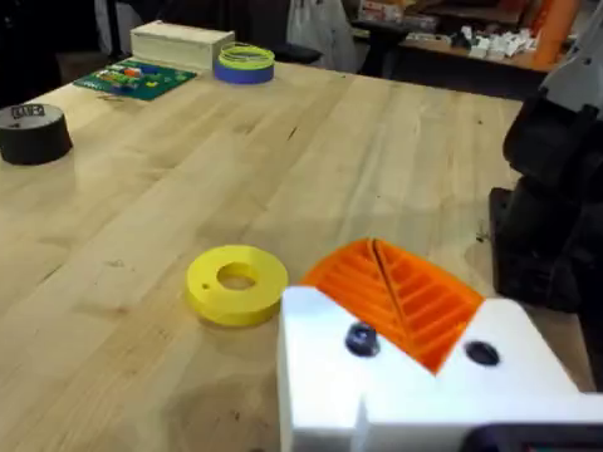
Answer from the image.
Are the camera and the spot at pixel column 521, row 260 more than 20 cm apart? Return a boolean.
True

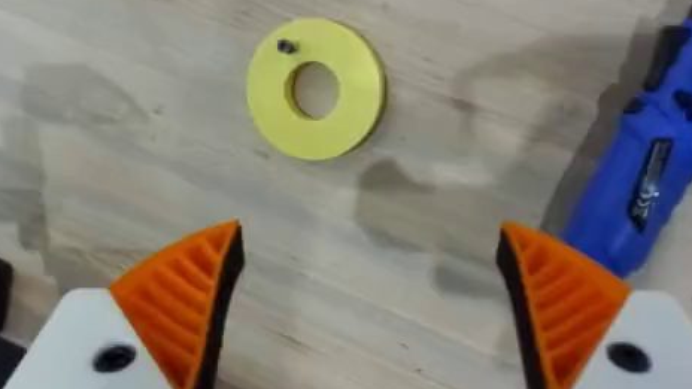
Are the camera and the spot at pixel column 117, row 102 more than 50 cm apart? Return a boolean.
False

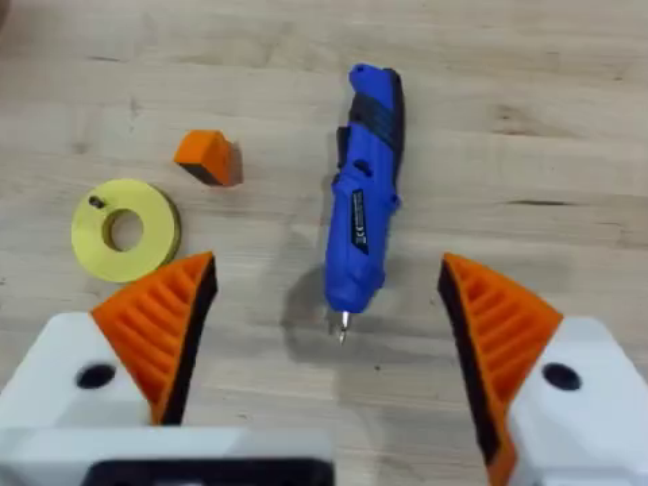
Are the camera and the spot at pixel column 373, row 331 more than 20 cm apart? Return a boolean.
True

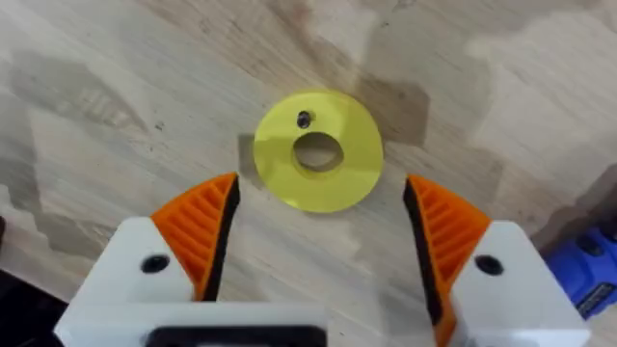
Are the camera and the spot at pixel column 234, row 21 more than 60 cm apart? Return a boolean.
False

